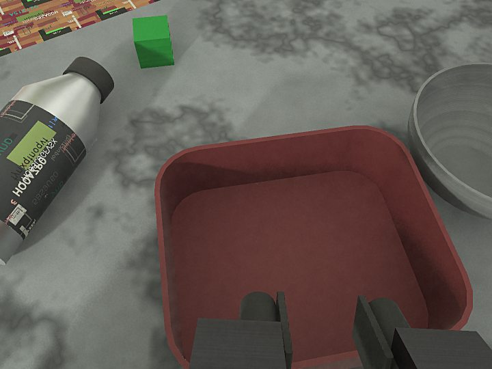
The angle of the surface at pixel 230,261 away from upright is 90 degrees.
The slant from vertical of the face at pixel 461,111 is 38 degrees.
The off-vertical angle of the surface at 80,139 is 10 degrees.
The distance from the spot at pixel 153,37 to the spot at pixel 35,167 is 13.4 centimeters.
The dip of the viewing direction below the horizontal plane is 59 degrees.
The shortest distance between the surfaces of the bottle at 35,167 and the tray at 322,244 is 6.0 centimeters.
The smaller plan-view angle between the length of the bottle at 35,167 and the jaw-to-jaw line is 71 degrees.
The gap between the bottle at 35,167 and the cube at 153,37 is 4.0 centimeters.
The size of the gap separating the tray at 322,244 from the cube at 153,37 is 11.6 centimeters.
